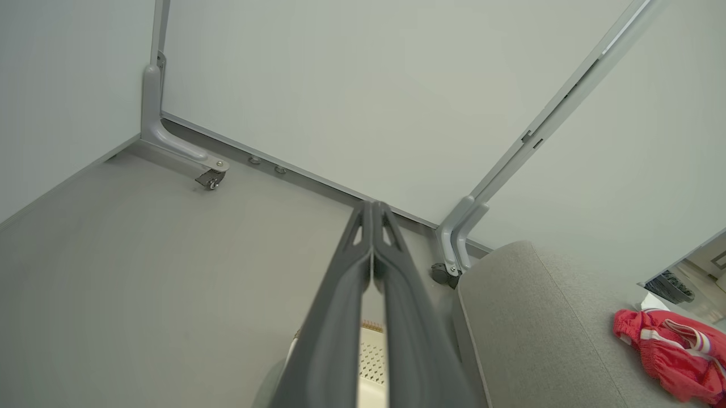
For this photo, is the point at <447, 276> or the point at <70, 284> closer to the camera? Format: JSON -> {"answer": "point at <70, 284>"}
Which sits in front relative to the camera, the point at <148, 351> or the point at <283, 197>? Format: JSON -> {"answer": "point at <148, 351>"}
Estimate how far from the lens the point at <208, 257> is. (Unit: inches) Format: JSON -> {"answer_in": 23.5}
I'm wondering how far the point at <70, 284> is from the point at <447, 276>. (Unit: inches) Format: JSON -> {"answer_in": 34.5}
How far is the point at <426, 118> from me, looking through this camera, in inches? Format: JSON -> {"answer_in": 30.2}
